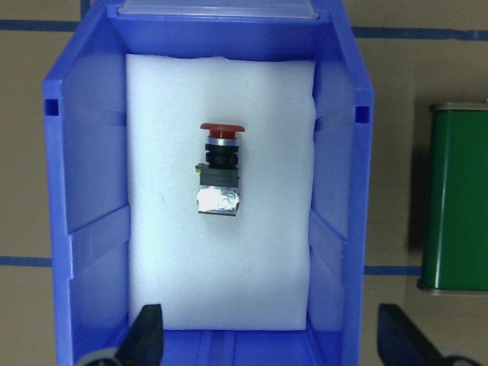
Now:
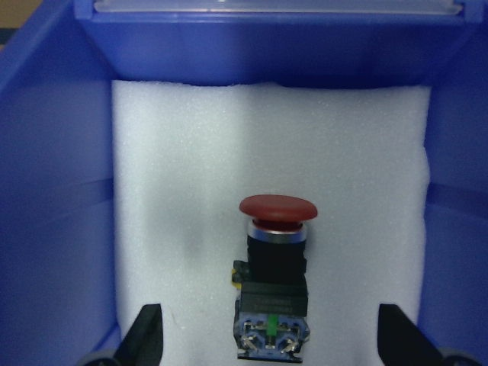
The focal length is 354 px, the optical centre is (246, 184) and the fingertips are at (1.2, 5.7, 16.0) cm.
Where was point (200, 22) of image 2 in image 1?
[177, 20]
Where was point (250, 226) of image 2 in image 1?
[207, 137]
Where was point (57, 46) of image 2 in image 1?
[99, 32]
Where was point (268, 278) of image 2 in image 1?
[216, 166]
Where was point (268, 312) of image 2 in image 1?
[215, 185]
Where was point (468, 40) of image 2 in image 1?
[325, 33]
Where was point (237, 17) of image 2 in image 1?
[197, 18]
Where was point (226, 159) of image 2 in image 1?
[194, 103]
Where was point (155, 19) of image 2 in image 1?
[152, 18]
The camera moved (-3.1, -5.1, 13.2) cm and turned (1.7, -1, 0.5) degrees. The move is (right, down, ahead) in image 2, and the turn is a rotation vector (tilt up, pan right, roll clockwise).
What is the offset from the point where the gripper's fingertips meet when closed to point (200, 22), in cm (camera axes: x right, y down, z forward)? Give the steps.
In image 1: (177, 20)
Lens distortion: small
Without the rotation = (177, 20) rotated by (-1.7, 1, -0.5) degrees = (183, 34)
Shift in x = 183 - 200 = -17 px
Pixels from centre = 183 - 246 = -63 px
Depth = (focal length * move right - pixels from centre * move ahead) / shift = (354 * (-3.1) - (-63) * 13.2) / (-17) = (-1097.4 - (-831.6)) / (-17) = -265.8 / (-17) = 15.6 cm
Right of the camera = (x - centre x) * depth / focal length = (200 - 246) * 15.6 / 354 = -2.0 cm
Down from the camera = (y - centre y) * depth / focal length = (22 - 184) * 15.6 / 354 = -7.1 cm
From the fingertips = (right, down, depth) - fingertips = (-2.0, -7.1, 15.6) - (1.2, 5.7, 16.0) = (-3.2, -12.8, -0.4) cm
Between the fingers? no
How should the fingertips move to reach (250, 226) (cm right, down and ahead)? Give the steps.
In image 1: (207, 137)
Lens distortion: small
Without the rotation = (207, 137) rotated by (-1.7, 1, -0.5) degrees = (213, 148)
Shift in y = 148 - 226 = -78 px
Pixels from centre = 148 - 184 = -36 px
Depth = (focal length * move down - pixels from centre * move ahead) / shift = (354 * (-5.1) - (-36) * 13.2) / (-78) = (-1805.4 - (-475.2)) / (-78) = -1330.2 / (-78) = 17.1 cm
Right of the camera = (x - centre x) * depth / focal length = (250 - 246) * 17.1 / 354 = 0.2 cm
Down from the camera = (y - centre y) * depth / focal length = (226 - 184) * 17.1 / 354 = 2.0 cm
From the fingertips = (right, down, depth) - fingertips = (0.2, 2.0, 17.1) - (1.2, 5.7, 16.0) = (-1.0, -3.7, 1.1) cm
Between the fingers? no
